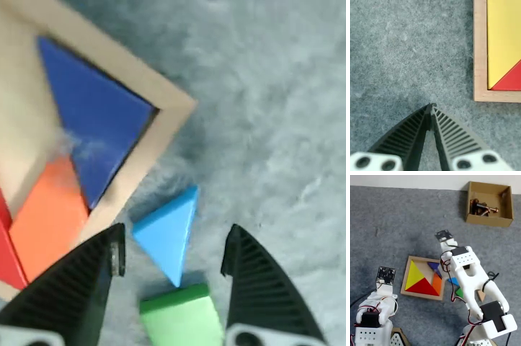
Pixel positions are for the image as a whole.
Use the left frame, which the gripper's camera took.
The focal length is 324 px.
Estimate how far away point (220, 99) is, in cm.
12.8
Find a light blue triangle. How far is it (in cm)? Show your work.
Position in the image: (169, 227)
Edge pixels: (133, 225), (189, 237)
Apparent size = √((189 - 133)² + (237 - 225)²) = 57 px
True size ≈ 2.5 cm
Distance = focal length × true size / apparent size = 324 × 2.5 / 57 = 14.2 cm
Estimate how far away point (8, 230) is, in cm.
13.9
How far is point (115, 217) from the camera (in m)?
0.146
